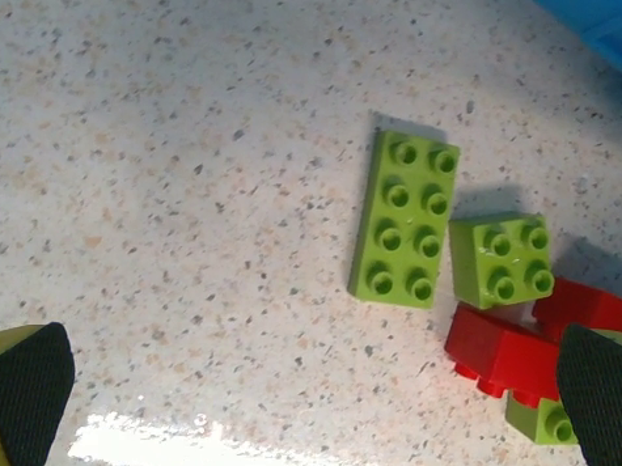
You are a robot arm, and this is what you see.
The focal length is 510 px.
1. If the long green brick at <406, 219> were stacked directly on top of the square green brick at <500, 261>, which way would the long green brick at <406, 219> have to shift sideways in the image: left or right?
right
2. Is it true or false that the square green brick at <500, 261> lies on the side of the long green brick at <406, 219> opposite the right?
false
